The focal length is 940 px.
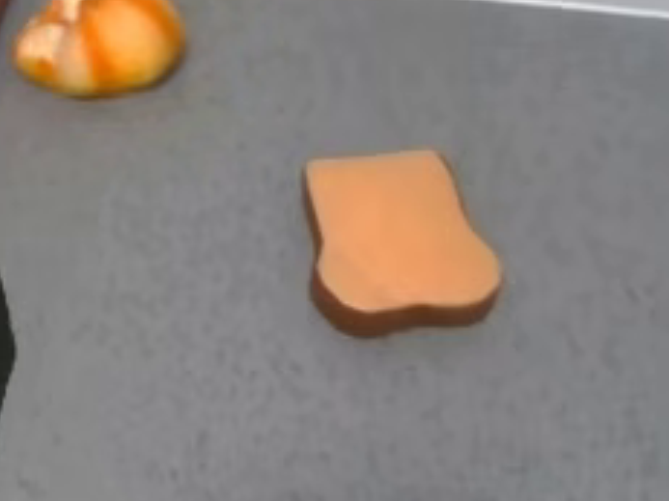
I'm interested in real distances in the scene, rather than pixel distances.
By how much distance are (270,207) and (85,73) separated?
14.3 centimetres

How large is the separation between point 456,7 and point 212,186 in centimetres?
24.8

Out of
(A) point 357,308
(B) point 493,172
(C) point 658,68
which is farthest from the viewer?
(C) point 658,68

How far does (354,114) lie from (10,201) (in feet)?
0.71

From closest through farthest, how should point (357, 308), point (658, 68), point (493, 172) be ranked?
point (357, 308) → point (493, 172) → point (658, 68)

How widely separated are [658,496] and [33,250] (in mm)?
340

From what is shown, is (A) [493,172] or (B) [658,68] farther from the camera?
(B) [658,68]

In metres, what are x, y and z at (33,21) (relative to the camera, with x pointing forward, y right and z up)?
(0.603, -0.192, 0.144)

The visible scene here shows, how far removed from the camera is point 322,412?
449 millimetres

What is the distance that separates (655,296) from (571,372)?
0.245 ft

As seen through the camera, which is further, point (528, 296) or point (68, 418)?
point (528, 296)

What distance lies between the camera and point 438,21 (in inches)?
26.46

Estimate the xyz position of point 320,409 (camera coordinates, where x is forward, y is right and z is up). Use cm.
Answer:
(45.0, -0.7, -7.7)

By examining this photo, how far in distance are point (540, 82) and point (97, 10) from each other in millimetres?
285

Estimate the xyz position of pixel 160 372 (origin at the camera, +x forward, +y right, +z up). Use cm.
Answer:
(45.7, -8.6, -6.0)

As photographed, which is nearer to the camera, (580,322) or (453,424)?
(453,424)

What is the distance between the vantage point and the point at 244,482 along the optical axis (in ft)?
1.38

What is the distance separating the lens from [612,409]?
465 mm

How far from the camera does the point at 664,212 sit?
0.56 metres

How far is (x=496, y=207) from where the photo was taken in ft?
1.82

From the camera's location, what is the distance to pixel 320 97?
60.9 centimetres

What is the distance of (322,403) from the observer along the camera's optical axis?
1.487 ft

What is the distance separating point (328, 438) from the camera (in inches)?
17.30
